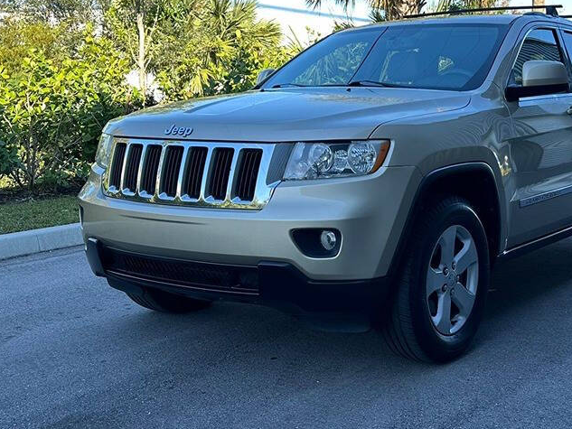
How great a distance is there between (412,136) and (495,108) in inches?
35.8

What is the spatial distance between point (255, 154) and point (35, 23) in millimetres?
28228

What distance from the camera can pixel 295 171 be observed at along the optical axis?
3867 mm

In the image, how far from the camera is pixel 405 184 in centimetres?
392

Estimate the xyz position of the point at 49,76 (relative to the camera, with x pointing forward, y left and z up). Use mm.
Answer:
(10625, 2795, 1651)

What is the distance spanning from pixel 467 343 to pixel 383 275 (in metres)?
0.91

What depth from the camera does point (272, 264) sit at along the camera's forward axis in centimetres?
380

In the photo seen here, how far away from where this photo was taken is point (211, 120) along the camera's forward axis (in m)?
4.20

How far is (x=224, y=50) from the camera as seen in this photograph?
22.0m

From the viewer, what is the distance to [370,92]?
4.69 m

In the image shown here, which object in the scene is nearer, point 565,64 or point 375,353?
point 375,353

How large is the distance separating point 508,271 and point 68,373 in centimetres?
365

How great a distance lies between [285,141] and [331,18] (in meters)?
18.2

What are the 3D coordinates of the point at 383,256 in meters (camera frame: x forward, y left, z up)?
(3.86, -0.44, -0.19)

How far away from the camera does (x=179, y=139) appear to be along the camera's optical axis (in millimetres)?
4207

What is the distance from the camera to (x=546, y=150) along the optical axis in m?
5.17

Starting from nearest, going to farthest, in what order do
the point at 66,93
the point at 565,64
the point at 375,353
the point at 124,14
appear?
the point at 375,353 → the point at 565,64 → the point at 66,93 → the point at 124,14

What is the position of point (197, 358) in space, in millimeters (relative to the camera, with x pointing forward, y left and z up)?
(4648, 458, -753)

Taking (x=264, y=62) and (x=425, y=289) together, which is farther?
(x=264, y=62)

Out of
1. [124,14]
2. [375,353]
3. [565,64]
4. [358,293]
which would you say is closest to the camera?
[358,293]

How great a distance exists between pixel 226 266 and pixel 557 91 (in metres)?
2.77

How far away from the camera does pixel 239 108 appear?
4.38 m

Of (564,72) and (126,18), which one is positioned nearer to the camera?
(564,72)
